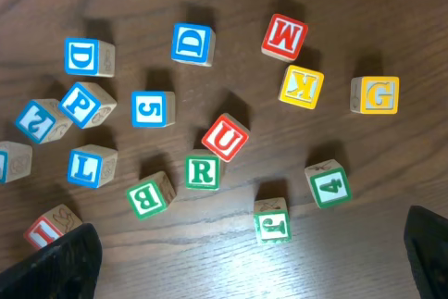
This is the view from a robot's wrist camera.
Determine the left-right offset of the yellow block near column 304, row 80 from the fingertips. Report lengths in centimeters. Reply in plain English.
Answer: Just about 4.9 centimetres to the right.
how much further forward from the fingertips to the yellow block near column 304, row 80
Report lengths in centimeters. Reply in plain English.
Answer: Looks like 16.9 centimetres.
Find how much the yellow block near column 304, row 80 is above or below the end effector axis, per the wrist camera. Report lengths in centimeters. Reply in plain English.
Answer: Should be 0.7 centimetres up.
